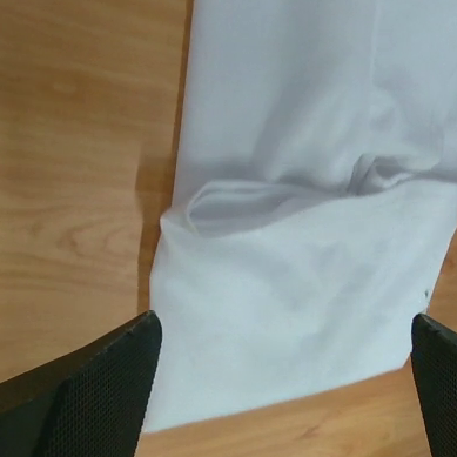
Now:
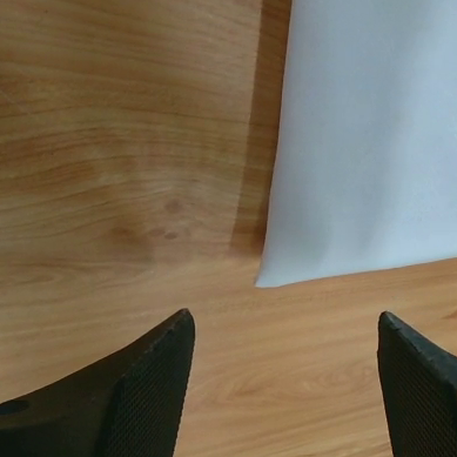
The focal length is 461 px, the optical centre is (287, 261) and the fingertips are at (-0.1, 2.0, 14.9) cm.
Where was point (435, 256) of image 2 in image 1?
[262, 405]
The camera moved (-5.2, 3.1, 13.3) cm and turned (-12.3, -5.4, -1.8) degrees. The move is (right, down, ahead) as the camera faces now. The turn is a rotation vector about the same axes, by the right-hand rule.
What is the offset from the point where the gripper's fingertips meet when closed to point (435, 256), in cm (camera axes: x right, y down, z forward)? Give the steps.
Same point in image 1: (262, 405)
Lens distortion: small
With the camera's turn undone = (262, 405) rotated by (12.3, 5.4, 1.8) degrees = (303, 301)
Parallax in x = 303 - 435 = -132 px
Pixels from centre = 303 - 287 = 16 px
Depth = (focal length × move right - pixels from centre × move ahead) / parallax = (461 × (-5.2) - 16 × 13.3) / (-132) = (-2397.2 - 212.8) / (-132) = -2610 / (-132) = 19.8 cm
Right of the camera = (x - centre x) × depth / focal length = (435 - 287) × 19.8 / 461 = 6.4 cm
Down from the camera = (y - centre y) × depth / focal length = (256 - 261) × 19.8 / 461 = -0.2 cm
Offset = (right, down, depth) - fingertips = (6.4, -0.2, 19.8) - (-0.1, 2.0, 14.9) = (6.5, -2.2, 4.9) cm
Between the fingers? no
